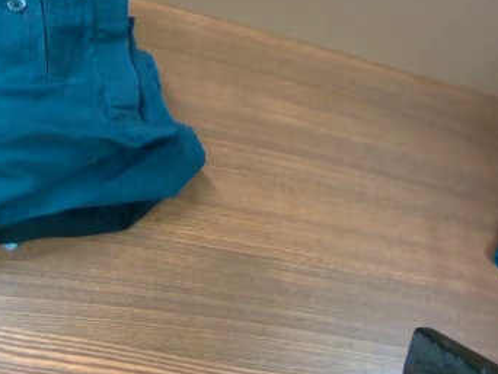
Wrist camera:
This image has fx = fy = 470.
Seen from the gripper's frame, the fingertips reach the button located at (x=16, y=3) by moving 145 mm left, 33 mm up and 369 mm forward.
